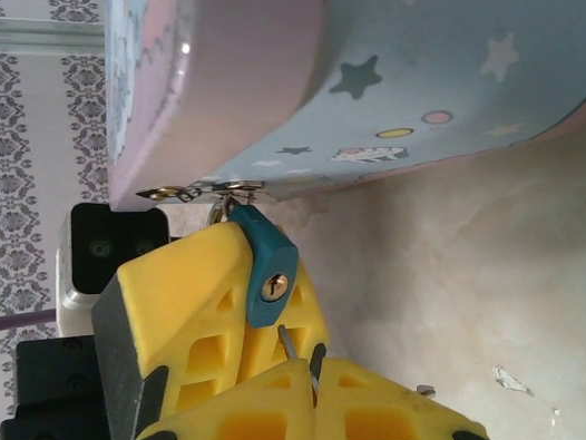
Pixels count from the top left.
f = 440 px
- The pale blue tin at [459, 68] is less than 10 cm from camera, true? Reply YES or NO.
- YES
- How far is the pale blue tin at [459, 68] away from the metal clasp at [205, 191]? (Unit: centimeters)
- approx. 8.1 cm
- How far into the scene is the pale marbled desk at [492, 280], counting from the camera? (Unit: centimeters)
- approx. 12.1 cm
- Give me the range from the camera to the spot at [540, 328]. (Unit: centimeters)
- approx. 10.9 cm
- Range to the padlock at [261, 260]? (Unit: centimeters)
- approx. 10.8 cm
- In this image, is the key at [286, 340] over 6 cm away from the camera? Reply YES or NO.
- YES
